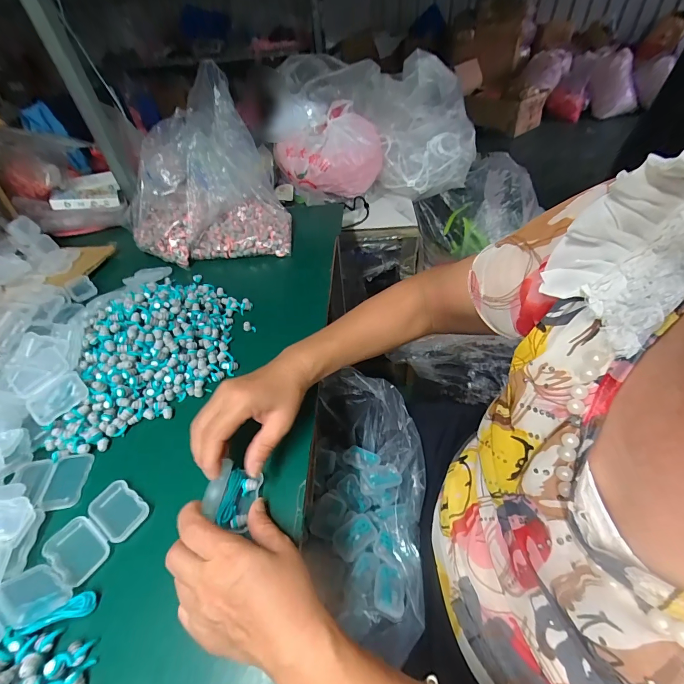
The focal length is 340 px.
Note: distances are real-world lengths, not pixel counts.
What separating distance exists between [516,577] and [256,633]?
0.189 metres

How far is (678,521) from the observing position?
0.157 metres

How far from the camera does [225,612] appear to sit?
231 millimetres

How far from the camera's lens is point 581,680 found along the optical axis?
200mm

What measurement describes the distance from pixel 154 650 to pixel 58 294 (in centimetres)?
51.7

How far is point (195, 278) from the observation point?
1.939 feet

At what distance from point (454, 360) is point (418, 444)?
487 millimetres

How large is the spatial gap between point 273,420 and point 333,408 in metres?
0.249

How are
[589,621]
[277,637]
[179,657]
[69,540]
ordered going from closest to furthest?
[589,621]
[277,637]
[179,657]
[69,540]

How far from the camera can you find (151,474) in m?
0.353

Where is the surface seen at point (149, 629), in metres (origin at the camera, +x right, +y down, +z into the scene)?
(-0.151, 0.225, 0.265)

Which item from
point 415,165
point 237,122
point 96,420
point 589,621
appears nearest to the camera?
point 589,621

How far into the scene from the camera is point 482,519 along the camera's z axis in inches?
11.83

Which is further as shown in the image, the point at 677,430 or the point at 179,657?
the point at 179,657

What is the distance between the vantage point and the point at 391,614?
15.58 inches

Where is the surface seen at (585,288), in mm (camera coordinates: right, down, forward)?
(156, -34, 216)

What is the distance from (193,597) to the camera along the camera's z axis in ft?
0.791

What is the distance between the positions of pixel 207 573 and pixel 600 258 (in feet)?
1.107

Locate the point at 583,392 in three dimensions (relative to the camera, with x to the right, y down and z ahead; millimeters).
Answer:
(151, 32, 212)

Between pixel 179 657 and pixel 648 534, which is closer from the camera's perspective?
pixel 648 534

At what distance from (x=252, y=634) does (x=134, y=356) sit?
315mm

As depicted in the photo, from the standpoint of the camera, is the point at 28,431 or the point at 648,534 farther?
the point at 28,431

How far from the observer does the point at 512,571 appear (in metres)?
0.258
